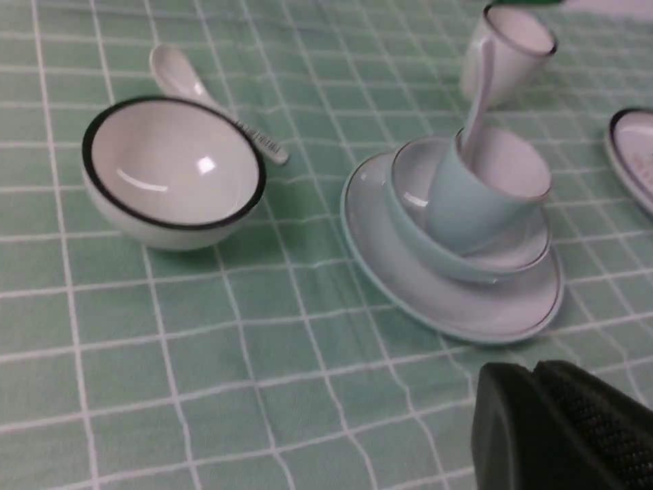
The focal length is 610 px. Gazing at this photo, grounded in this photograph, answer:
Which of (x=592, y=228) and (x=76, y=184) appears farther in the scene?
(x=592, y=228)

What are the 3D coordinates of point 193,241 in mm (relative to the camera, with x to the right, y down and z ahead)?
(-78, -2, 359)

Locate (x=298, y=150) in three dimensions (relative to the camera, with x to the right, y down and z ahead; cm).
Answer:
(-2.3, -7.7, 50.0)

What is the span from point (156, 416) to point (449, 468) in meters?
0.176

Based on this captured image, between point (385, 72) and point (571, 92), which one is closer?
point (385, 72)

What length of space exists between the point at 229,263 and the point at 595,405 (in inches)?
12.91

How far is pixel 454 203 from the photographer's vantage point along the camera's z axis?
426 mm

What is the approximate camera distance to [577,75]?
0.752m

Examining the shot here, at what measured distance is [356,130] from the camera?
0.548m

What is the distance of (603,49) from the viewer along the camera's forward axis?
0.823 m

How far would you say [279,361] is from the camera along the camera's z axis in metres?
0.378

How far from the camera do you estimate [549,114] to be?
677 mm

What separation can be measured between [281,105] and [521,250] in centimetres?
22.8

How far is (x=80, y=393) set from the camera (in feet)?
1.055

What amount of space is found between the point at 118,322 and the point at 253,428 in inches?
3.95

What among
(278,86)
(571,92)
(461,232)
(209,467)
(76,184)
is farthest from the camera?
(571,92)

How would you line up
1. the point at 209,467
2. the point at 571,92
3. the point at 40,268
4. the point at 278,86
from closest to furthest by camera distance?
the point at 209,467
the point at 40,268
the point at 278,86
the point at 571,92

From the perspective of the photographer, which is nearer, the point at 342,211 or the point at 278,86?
the point at 342,211

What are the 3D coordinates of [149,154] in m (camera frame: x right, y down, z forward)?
(-0.117, -0.060, 0.403)

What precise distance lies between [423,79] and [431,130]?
76 millimetres

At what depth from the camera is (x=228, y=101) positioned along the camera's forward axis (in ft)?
1.668

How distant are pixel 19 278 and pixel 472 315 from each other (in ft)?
0.982

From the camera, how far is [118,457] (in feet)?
1.010
